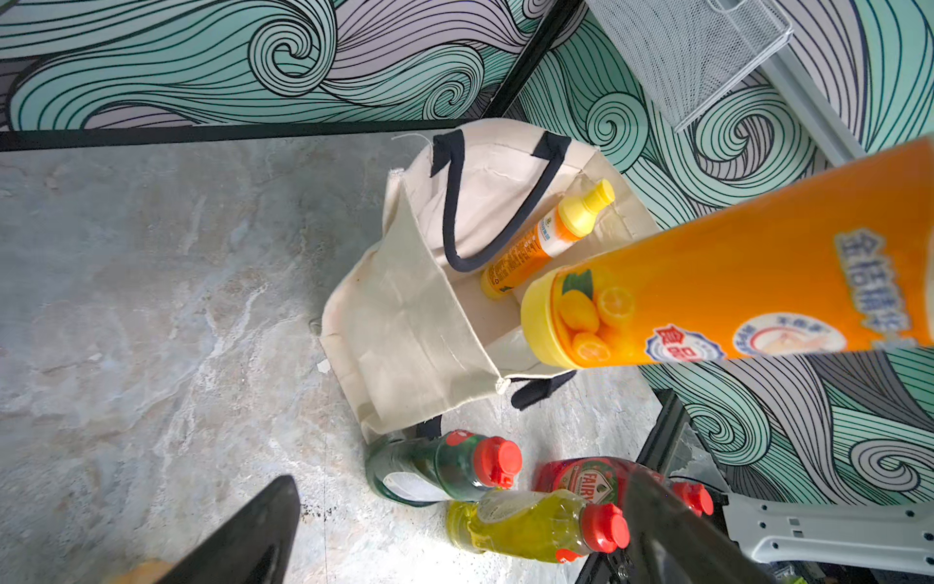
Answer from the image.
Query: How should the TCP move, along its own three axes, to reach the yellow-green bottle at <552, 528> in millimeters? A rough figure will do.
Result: right by 77 / down by 197 / forward by 101
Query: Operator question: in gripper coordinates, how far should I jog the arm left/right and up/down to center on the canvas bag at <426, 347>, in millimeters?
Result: left by 24 / down by 44
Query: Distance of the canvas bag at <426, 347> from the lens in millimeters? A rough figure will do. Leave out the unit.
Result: 229
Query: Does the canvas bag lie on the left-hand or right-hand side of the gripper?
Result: left
